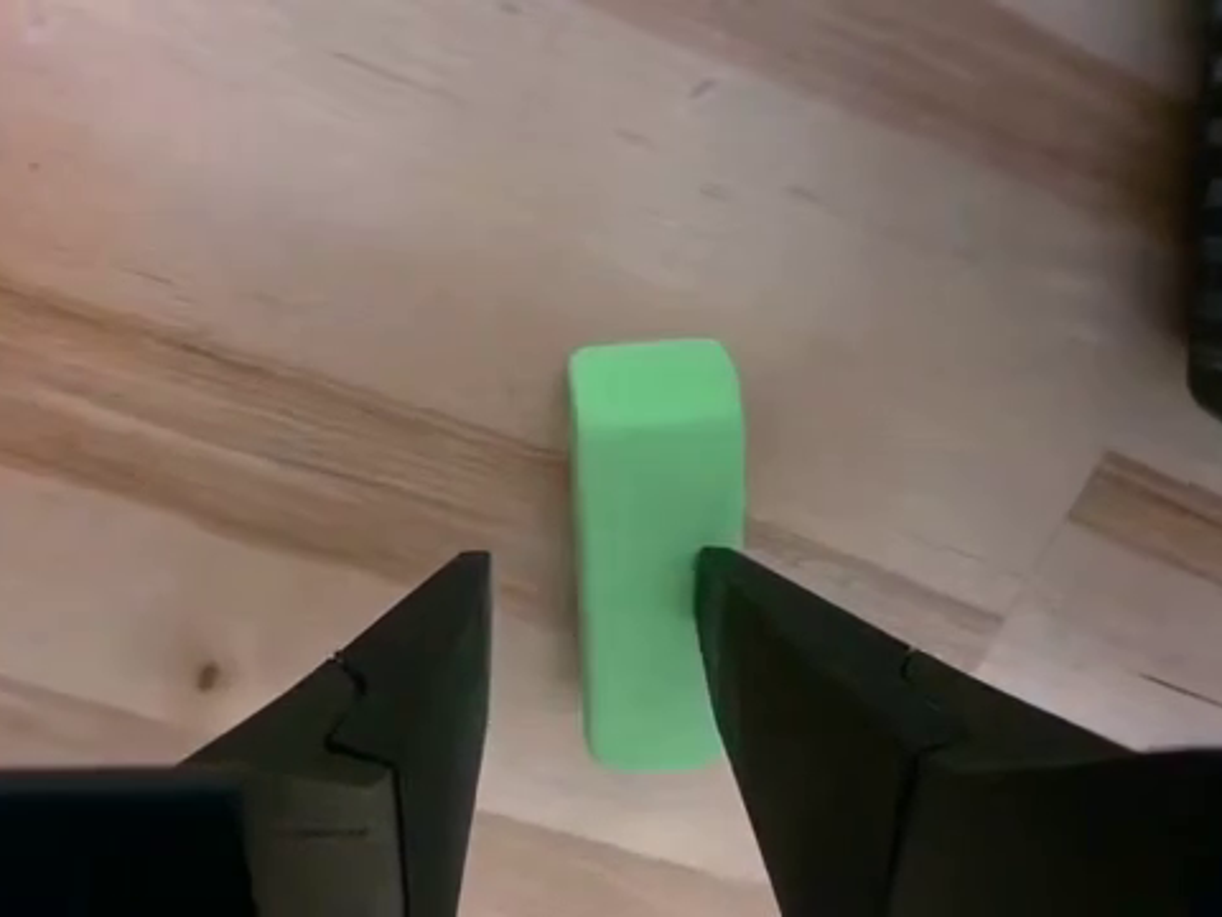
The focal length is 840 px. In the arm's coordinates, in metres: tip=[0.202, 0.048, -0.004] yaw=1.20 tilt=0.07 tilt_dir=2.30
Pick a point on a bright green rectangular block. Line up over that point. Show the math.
Bright green rectangular block: at (650, 551)
Going straight down, the gripper lands at: (613, 594)
Offset right in the picture ≈ 0.005 m
Offset up in the picture ≈ 0.005 m
Picture right, in the arm's axes = (cos(yaw), sin(yaw)) = (cos(1.20), sin(1.20)) = (0.362, 0.932)
Picture up, in the arm's axes = (-sin(yaw), cos(yaw)) = (-0.932, 0.362)
Move = offset right * picture right + offset up * picture up = 0.005 * (0.362, 0.932) + 0.005 * (-0.932, 0.362) = (-0.003, 0.006) m
Target = tip + move = (0.202, 0.048) + (-0.003, 0.006) = (0.199, 0.054) m
Length of the move = sqrt((-0.003)^2 + 0.006^2) = 0.007 m
Lined up to begin with (within 0.02 m)? 0.007 < 0.02, so yes
